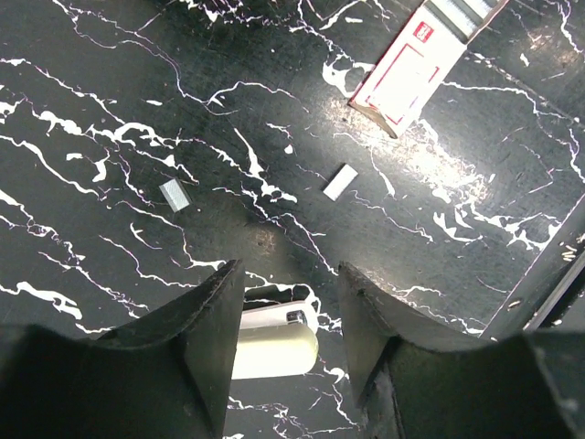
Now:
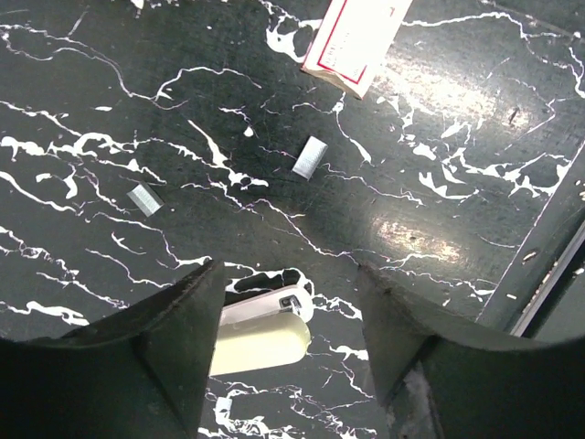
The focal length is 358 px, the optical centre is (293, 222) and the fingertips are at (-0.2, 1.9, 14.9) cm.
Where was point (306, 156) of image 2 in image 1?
[338, 180]
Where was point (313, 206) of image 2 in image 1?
[335, 228]
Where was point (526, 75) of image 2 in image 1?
[534, 144]
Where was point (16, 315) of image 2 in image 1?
[2, 295]
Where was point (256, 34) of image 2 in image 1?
[313, 65]
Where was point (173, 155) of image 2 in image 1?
[211, 158]
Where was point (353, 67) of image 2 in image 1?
[395, 110]
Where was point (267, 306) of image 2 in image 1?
[273, 318]
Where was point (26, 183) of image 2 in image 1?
[53, 159]
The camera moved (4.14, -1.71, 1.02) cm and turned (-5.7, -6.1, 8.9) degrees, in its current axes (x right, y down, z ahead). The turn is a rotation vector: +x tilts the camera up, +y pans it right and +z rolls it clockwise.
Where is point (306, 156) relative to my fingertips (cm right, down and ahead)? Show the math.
In image 1: (338, 180)
Lens distortion: small
Without the rotation = (338, 180) rotated by (5.7, 6.1, -8.9) degrees = (368, 133)
Parallax in x = 368 - 306 = 62 px
Pixels from centre = 368 - 293 = 75 px
Depth = (focal length * move right - pixels from centre * move ahead) / parallax = (358 * 4.14 - 75 * 1.02) / 62 = (1482.12 - 76.5) / 62 = 1405.62 / 62 = 22.7 cm
Right of the camera = (x - centre x) * depth / focal length = (306 - 293) * 22.7 / 358 = 0.8 cm
Down from the camera = (y - centre y) * depth / focal length = (156 - 222) * 22.7 / 358 = -4.2 cm
From the fingertips = (right, down, depth) - fingertips = (0.8, -4.2, 22.7) - (-0.2, 1.9, 14.9) = (1.0, -6.1, 7.8) cm
Would closing now pinch that exact spot? no
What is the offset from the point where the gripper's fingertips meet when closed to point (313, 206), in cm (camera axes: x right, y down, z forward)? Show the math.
In image 1: (335, 228)
Lens distortion: small
Without the rotation = (335, 228) rotated by (5.7, 6.1, -8.9) degrees = (372, 182)
Parallax in x = 372 - 313 = 59 px
Pixels from centre = 372 - 293 = 79 px
Depth = (focal length * move right - pixels from centre * move ahead) / parallax = (358 * 4.14 - 79 * 1.02) / 59 = (1482.12 - 80.58) / 59 = 1401.54 / 59 = 23.8 cm
Right of the camera = (x - centre x) * depth / focal length = (313 - 293) * 23.8 / 358 = 1.3 cm
Down from the camera = (y - centre y) * depth / focal length = (206 - 222) * 23.8 / 358 = -1.1 cm
From the fingertips = (right, down, depth) - fingertips = (1.3, -1.1, 23.8) - (-0.2, 1.9, 14.9) = (1.5, -3.0, 8.9) cm
Would closing now pinch that exact spot? no
